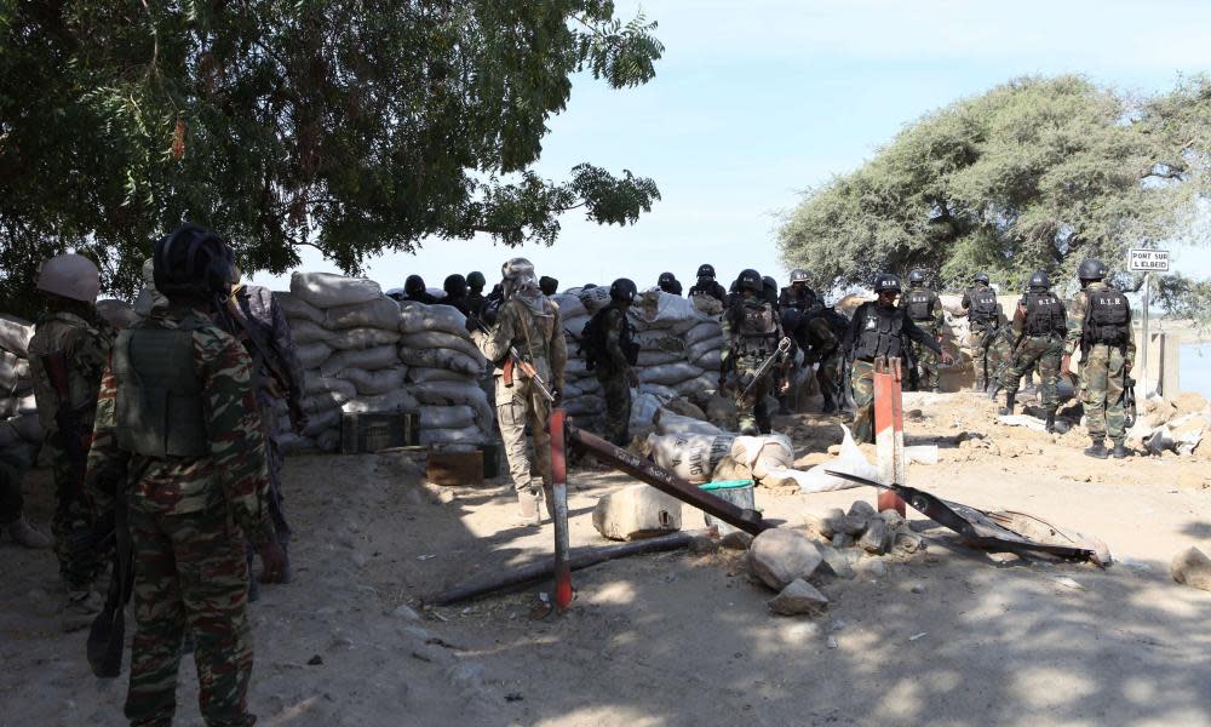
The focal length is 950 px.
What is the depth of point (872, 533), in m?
4.457
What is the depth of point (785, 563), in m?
4.137
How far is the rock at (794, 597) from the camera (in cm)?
393.4
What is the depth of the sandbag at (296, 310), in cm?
732.4
